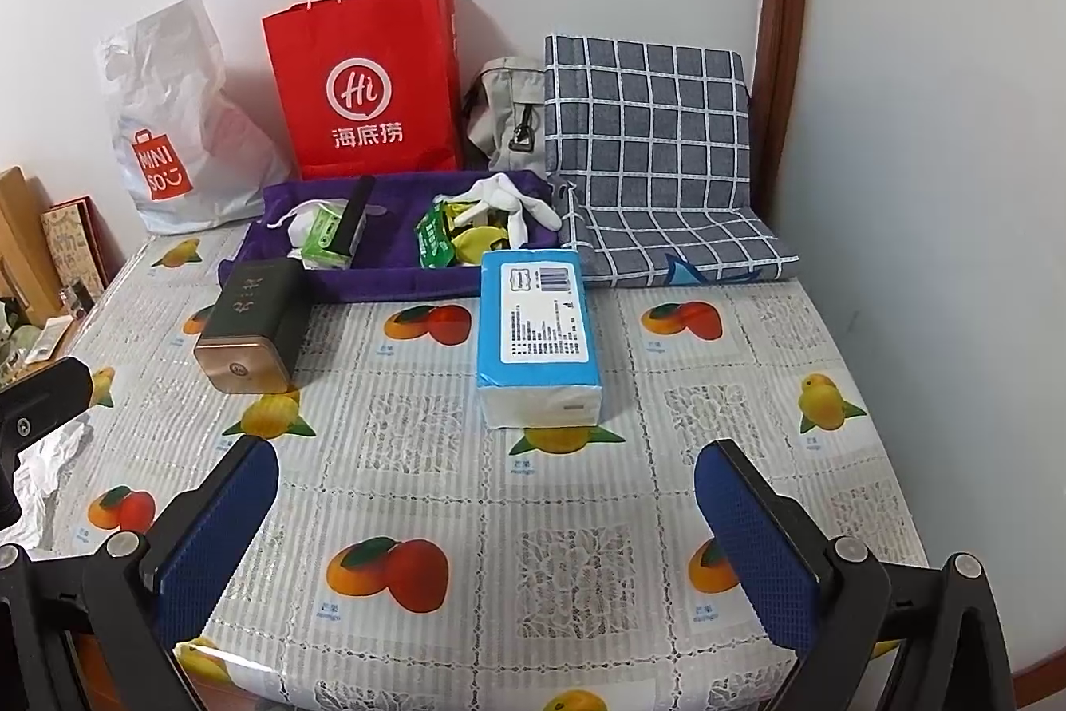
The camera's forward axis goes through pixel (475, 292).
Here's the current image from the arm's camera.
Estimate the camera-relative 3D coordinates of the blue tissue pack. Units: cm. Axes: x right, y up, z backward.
(3.6, -3.6, -35.8)
